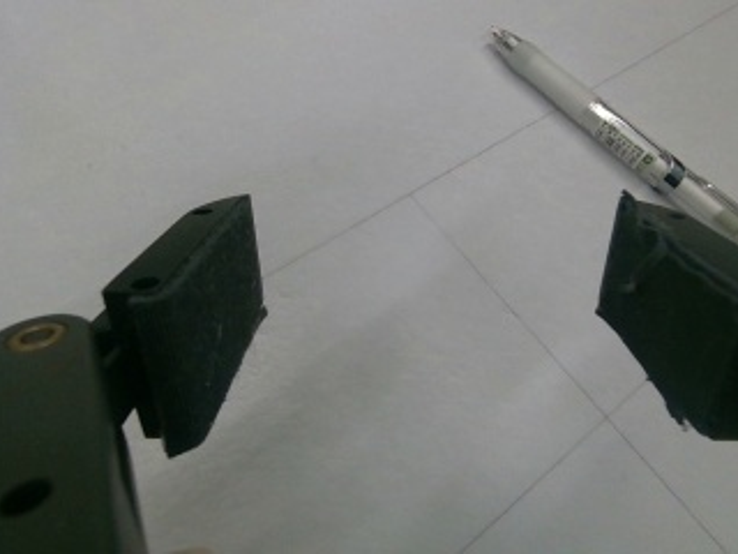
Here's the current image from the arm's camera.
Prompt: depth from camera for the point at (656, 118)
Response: 7.4 in

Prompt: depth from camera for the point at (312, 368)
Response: 5.6 in

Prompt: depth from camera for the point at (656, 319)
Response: 3.3 in

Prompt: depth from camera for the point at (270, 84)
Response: 7.5 in

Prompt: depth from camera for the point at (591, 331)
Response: 5.9 in

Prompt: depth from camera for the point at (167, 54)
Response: 7.6 in

